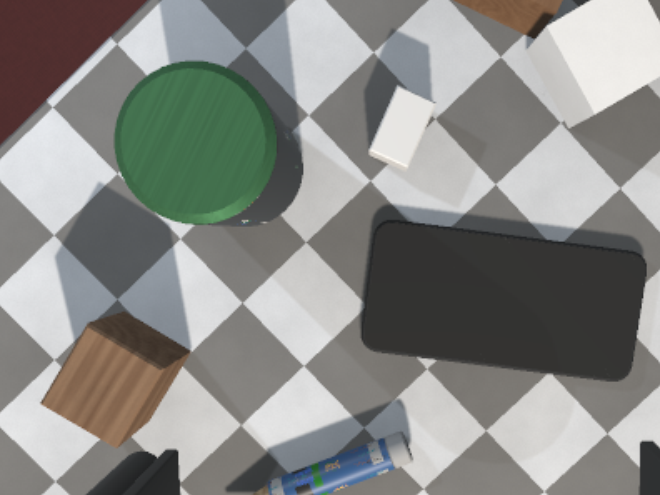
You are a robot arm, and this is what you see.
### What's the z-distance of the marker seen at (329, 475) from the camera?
0.408 meters.

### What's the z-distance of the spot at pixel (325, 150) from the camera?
0.423 meters.

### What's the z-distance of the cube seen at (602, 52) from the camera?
0.364 meters.

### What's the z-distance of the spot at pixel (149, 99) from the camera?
0.305 meters.

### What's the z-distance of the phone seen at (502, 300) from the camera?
0.410 meters.

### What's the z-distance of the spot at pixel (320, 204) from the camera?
0.424 meters.

